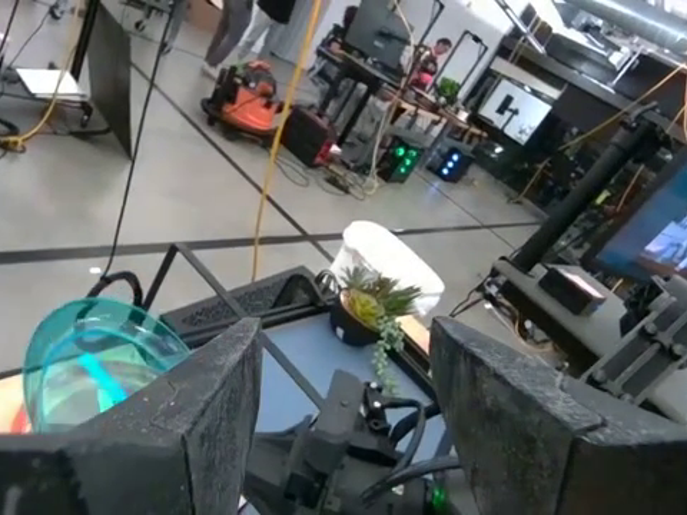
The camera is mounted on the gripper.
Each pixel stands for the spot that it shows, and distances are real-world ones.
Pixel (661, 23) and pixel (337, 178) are 10.1 ft apart.
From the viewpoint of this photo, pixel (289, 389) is 2.0 ft away.
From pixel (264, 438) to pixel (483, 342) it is 0.9 ft.
